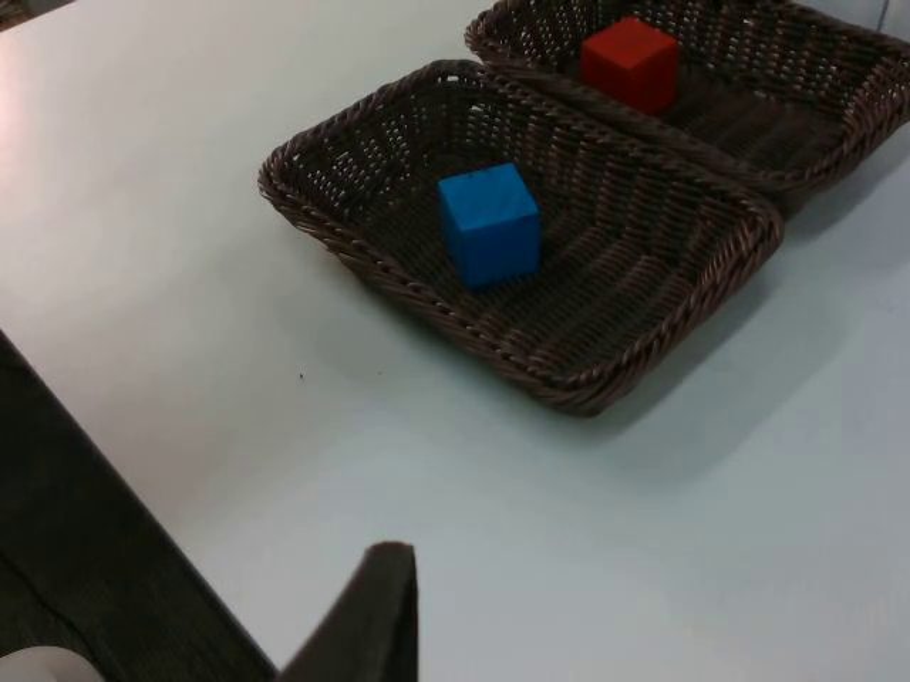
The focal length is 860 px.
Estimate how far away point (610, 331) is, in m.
0.511
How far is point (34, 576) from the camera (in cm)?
126.4
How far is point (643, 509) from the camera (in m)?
0.445
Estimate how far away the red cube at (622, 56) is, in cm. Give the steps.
Actual size ≈ 7.4 cm
Opposite edges: (587, 39), (677, 84)
Size in pixels = √((677 - 587)² + (84 - 39)²) = 101 px
Distance from the camera = focal length · actual size / size in pixels = 860 · 7.4 / 101 = 63.0 cm
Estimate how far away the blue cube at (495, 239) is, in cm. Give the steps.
Actual size ≈ 6.9 cm
Opposite edges: (479, 171), (505, 280)
Size in pixels = √((505 - 479)² + (280 - 171)²) = 112 px
Distance from the camera = focal length · actual size / size in pixels = 860 · 6.9 / 112 = 53.0 cm
